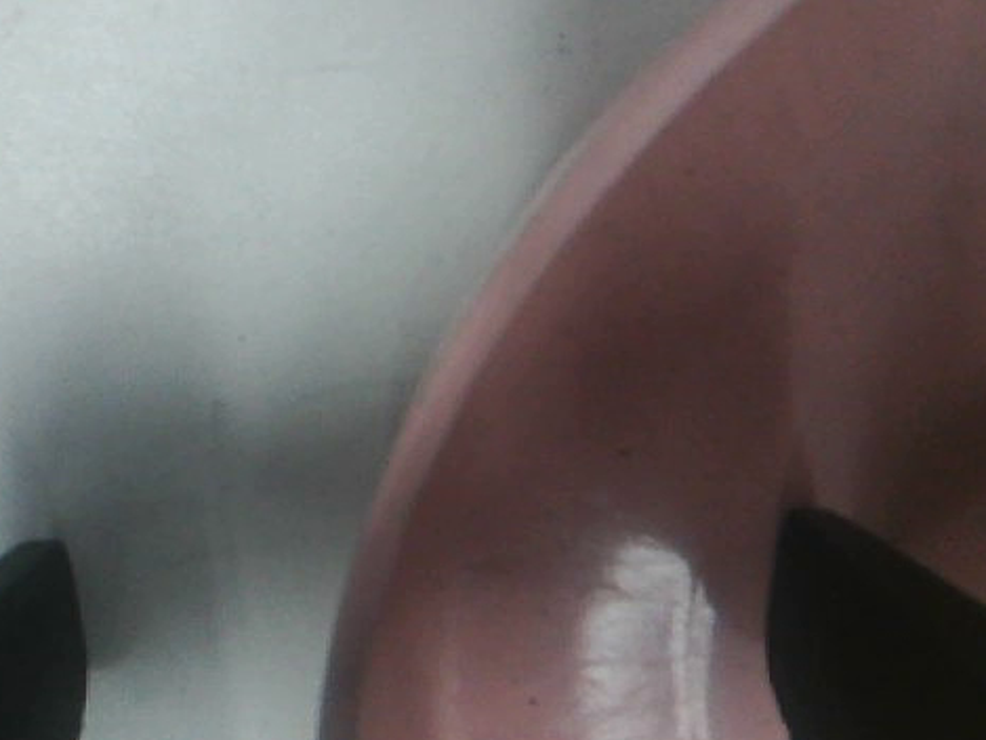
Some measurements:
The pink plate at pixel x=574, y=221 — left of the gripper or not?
no
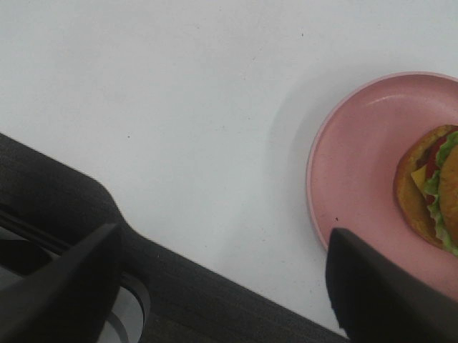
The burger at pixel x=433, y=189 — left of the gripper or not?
no
